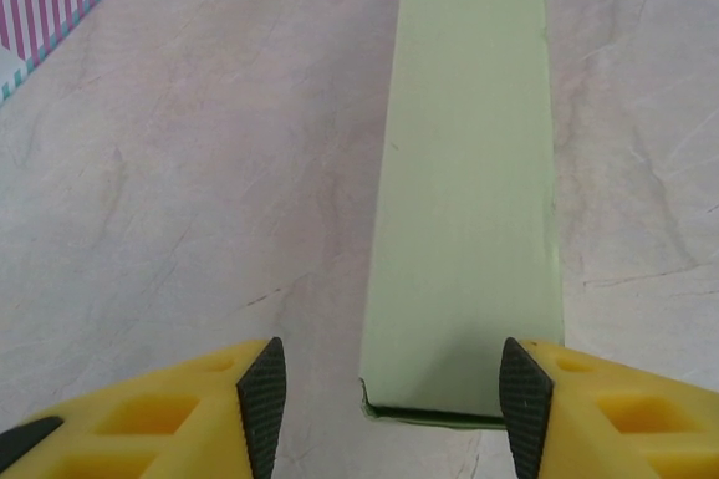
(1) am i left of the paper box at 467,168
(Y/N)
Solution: Y
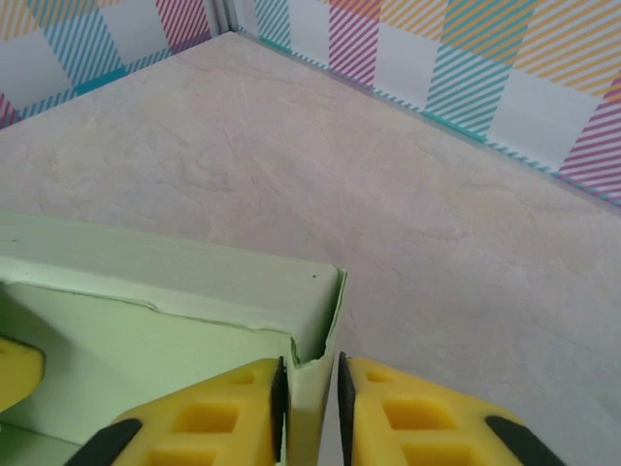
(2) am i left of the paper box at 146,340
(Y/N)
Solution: N
